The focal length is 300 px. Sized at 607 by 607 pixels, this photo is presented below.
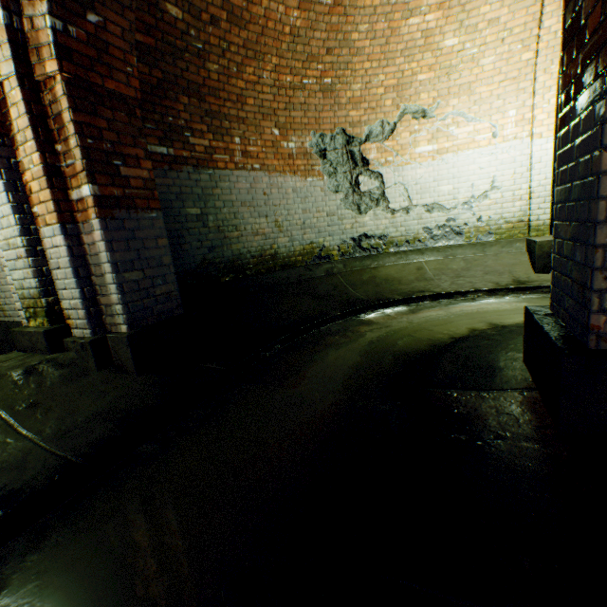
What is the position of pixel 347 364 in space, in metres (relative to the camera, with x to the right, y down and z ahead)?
(0.42, 0.58, 2.87)

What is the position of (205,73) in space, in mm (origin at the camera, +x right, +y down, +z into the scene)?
(-1313, -3076, 4059)

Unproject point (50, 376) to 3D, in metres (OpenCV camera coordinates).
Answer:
(-2.08, 0.60, 2.50)

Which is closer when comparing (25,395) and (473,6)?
(25,395)

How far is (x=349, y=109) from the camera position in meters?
5.35

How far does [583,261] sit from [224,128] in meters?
4.60

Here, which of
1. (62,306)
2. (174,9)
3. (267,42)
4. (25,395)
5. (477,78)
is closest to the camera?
(25,395)

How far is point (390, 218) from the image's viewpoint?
5930 mm

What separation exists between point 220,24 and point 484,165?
15.4 feet

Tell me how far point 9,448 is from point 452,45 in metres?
7.17

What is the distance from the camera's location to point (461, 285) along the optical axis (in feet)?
16.0

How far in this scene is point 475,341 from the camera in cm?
267

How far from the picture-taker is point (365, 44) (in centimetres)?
480

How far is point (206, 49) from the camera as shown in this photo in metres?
3.94

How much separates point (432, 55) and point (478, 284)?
3794 mm

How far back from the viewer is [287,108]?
16.4 feet

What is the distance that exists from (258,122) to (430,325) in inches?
158

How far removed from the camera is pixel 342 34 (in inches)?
183

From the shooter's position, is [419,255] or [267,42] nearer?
[267,42]

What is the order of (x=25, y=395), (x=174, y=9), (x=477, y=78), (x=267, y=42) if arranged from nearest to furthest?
(x=25, y=395) → (x=174, y=9) → (x=267, y=42) → (x=477, y=78)

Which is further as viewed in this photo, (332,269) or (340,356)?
(332,269)

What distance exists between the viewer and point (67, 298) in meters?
2.78

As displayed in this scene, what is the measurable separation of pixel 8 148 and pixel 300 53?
407 cm
